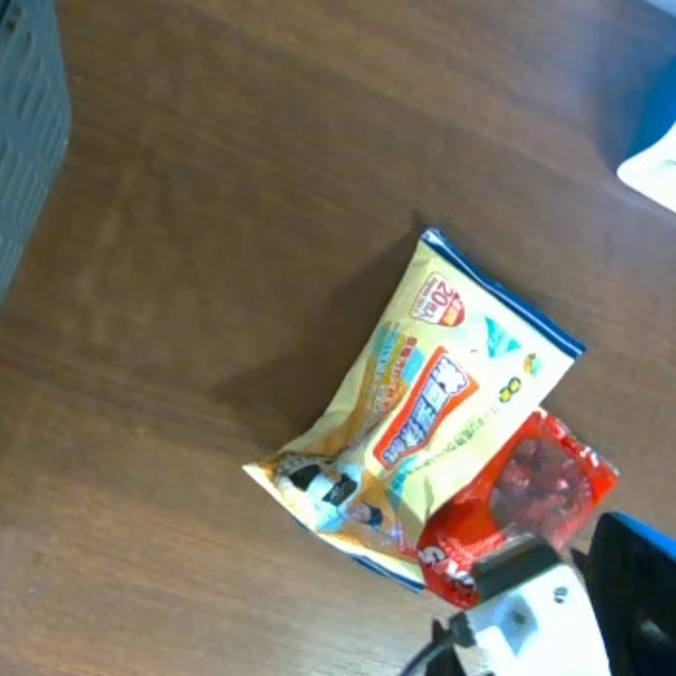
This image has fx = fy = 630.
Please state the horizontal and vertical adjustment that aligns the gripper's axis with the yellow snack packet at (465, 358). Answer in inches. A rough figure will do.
5 to the right and 5 down
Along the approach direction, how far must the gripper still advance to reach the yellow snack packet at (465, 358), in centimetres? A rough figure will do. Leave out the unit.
30
